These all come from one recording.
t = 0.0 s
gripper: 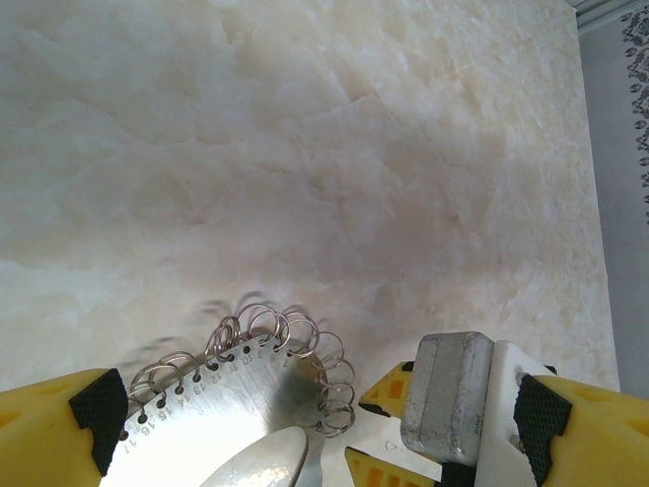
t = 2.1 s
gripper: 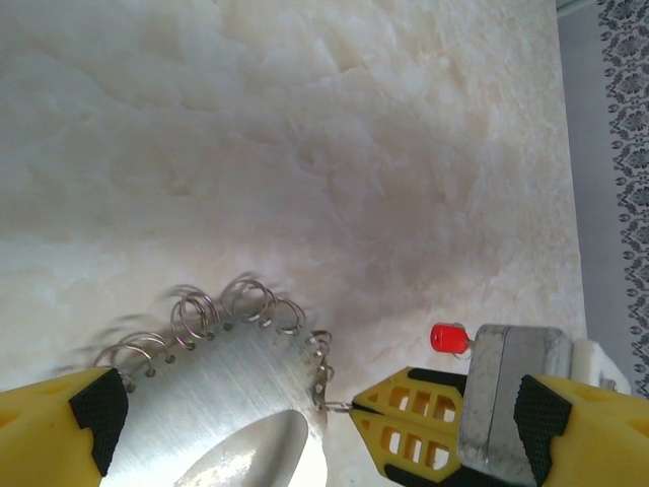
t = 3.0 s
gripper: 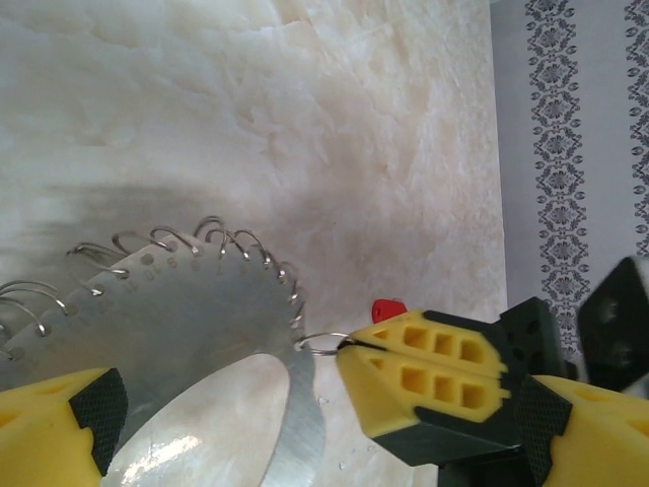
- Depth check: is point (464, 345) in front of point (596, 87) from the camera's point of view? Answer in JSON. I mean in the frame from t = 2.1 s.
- {"value": true}
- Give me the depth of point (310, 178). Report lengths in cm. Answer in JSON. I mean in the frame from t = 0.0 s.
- {"value_cm": 26}
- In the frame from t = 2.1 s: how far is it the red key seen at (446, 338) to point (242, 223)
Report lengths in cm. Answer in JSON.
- {"value_cm": 21}
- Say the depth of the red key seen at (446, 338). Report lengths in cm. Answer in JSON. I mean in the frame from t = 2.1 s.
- {"value_cm": 33}
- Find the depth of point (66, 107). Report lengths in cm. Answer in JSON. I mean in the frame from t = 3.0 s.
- {"value_cm": 15}
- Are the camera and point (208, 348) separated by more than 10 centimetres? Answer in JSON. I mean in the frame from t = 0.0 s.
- {"value": true}
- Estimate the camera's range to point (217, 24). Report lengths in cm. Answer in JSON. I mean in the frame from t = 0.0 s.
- {"value_cm": 22}
